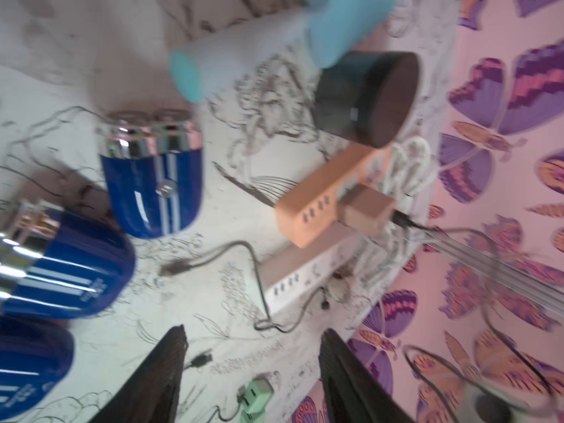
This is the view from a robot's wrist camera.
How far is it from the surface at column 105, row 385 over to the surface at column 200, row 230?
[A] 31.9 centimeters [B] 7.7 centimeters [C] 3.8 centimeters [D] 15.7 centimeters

[D] 15.7 centimeters

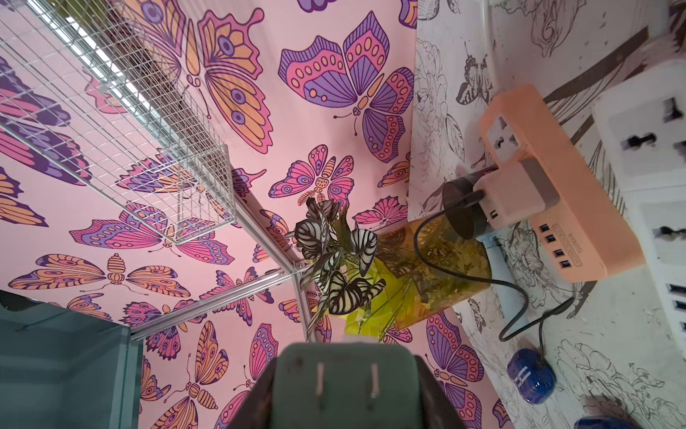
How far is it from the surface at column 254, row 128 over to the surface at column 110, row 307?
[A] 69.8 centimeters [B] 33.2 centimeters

[A] 69.8 centimeters

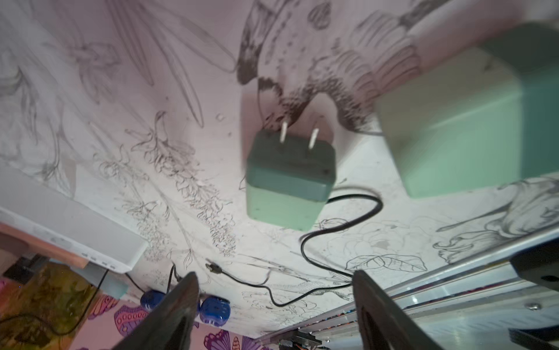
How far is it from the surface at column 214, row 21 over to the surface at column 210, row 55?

1.2 centimeters

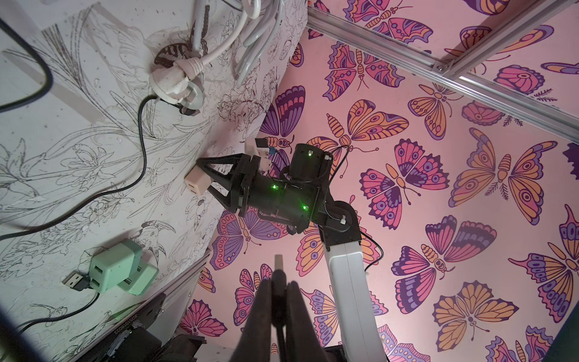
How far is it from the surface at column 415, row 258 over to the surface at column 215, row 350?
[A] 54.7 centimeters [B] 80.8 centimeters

[A] 54.7 centimeters

